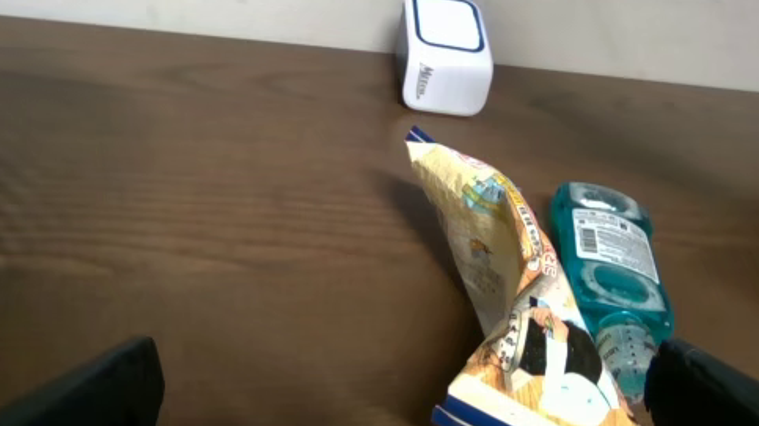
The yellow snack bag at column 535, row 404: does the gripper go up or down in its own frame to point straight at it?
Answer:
Down
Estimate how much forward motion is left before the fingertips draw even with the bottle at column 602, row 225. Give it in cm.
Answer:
About 24.6 cm
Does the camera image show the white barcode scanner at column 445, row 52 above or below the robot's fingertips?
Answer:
Above
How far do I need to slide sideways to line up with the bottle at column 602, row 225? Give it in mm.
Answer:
145 mm to the right
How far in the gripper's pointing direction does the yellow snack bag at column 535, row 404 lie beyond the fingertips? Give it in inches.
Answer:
About 3.0 in
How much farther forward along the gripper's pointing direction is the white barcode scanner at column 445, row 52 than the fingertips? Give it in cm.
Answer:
About 42.8 cm
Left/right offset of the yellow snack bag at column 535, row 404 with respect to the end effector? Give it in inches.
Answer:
2.2 in to the right
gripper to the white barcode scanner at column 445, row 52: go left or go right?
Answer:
Right
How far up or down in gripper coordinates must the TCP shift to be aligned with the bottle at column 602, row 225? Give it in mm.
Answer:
114 mm down
